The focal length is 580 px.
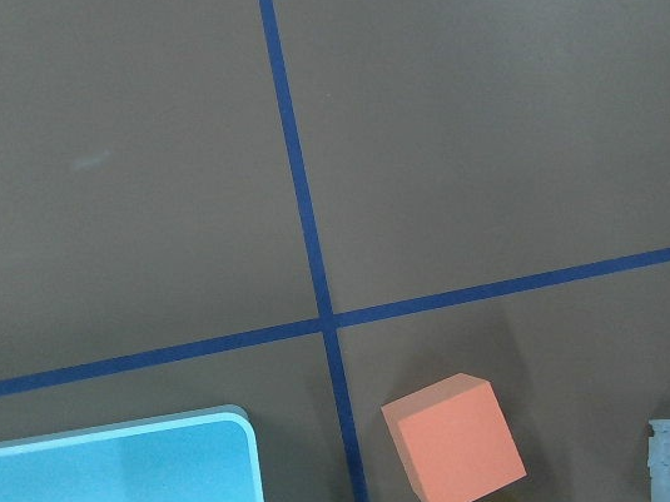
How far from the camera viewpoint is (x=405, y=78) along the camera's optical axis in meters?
0.438

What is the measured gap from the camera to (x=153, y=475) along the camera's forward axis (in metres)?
0.388

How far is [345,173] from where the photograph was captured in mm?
425

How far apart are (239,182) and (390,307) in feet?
0.461

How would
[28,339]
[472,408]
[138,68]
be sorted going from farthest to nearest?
[138,68] → [28,339] → [472,408]

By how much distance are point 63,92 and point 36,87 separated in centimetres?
1.8

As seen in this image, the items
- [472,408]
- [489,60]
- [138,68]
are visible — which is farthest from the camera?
[489,60]

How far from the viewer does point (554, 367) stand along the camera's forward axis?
0.425m

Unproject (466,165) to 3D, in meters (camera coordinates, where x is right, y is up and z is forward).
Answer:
(0.098, 0.064, 0.435)

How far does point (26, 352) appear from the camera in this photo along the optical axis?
390mm

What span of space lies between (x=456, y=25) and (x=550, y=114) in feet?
0.326

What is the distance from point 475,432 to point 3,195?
0.350 m

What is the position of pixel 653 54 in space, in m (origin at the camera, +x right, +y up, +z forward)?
(0.253, 0.157, 0.461)

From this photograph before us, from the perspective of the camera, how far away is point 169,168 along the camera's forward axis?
1.353 ft

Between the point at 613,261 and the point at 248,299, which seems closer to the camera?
the point at 248,299

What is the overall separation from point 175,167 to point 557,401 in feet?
1.058

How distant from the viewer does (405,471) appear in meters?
0.405

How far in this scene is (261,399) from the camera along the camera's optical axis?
1.318 ft

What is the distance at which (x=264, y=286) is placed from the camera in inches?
16.16

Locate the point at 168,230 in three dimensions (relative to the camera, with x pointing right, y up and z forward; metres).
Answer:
(-0.117, 0.014, 0.408)

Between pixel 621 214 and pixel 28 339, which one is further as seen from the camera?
pixel 621 214

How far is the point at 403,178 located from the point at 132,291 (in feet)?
0.687
